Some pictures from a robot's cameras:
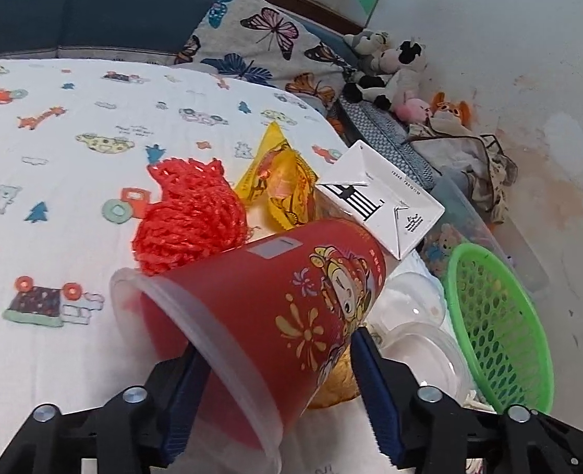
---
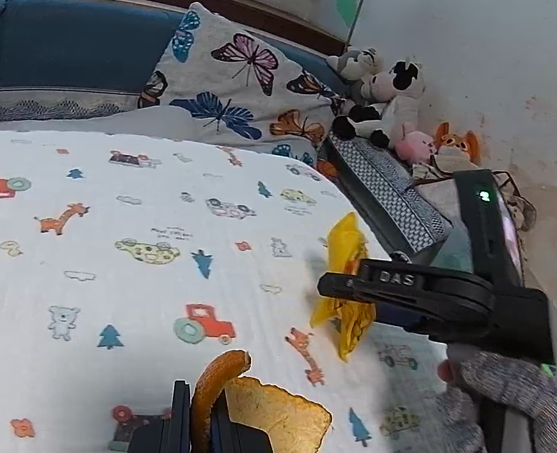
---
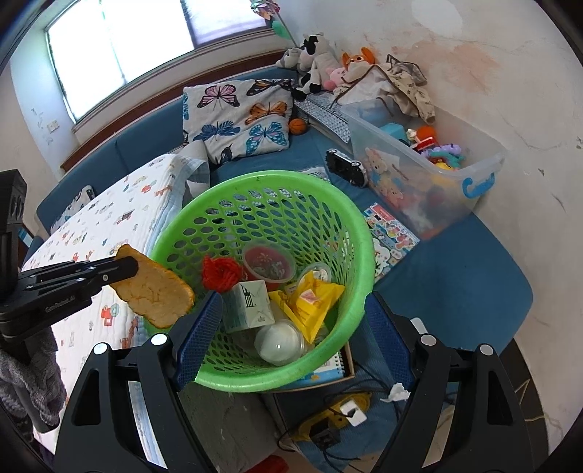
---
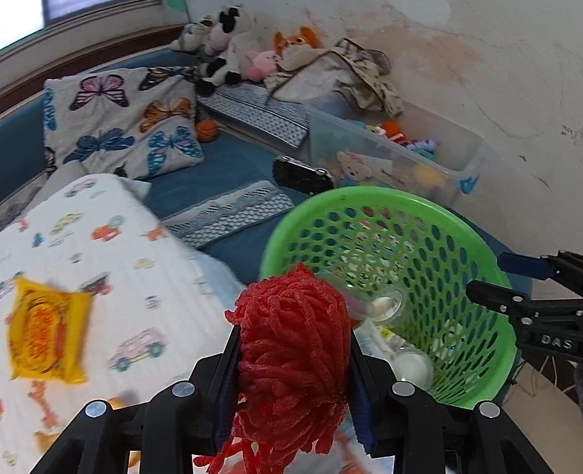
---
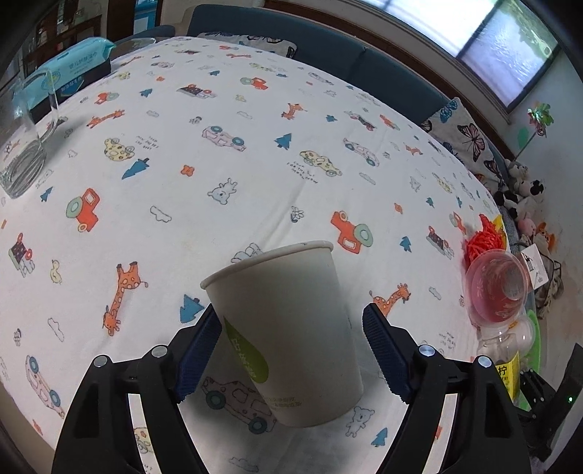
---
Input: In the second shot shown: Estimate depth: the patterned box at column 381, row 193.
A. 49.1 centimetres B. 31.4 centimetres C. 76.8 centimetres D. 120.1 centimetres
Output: D.
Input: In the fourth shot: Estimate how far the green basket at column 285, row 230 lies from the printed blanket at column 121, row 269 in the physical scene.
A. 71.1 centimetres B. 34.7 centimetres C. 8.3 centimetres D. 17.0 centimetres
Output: D.
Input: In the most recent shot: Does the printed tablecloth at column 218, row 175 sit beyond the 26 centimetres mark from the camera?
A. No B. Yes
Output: A.
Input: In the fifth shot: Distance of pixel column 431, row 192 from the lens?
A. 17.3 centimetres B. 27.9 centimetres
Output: B.
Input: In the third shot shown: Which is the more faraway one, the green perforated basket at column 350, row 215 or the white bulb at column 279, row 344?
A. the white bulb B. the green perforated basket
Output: A.
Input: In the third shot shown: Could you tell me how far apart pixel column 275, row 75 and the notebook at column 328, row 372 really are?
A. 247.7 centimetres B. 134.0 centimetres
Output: B.
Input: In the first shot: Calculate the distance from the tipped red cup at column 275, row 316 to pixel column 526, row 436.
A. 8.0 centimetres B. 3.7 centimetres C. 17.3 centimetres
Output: A.
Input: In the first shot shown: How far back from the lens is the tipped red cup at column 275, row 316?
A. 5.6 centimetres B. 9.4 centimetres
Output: B.
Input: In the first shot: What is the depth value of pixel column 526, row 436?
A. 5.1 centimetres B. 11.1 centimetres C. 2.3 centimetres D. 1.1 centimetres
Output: A.
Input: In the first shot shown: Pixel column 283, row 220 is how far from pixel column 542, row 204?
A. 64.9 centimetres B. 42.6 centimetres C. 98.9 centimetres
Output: C.
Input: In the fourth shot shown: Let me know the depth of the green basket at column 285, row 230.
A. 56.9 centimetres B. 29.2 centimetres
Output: B.
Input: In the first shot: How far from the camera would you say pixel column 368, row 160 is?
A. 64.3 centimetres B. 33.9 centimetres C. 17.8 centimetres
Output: C.
